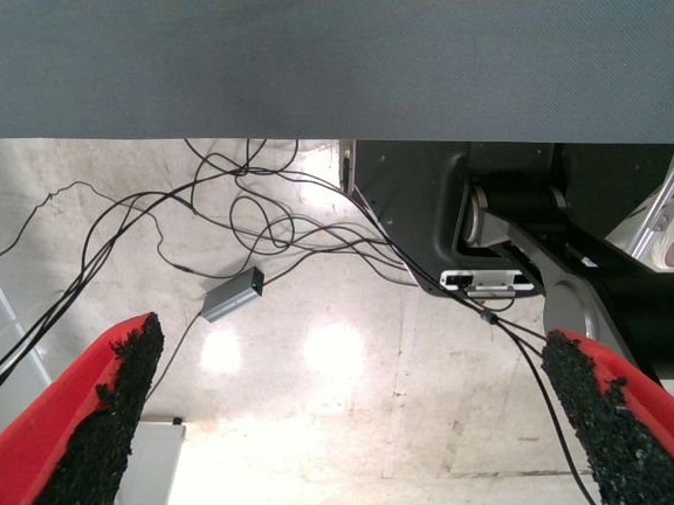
Can u tell how long the grey box at pixel column 232, row 292 is
Tell me briefly.
=> It comes to about 0.23 m.
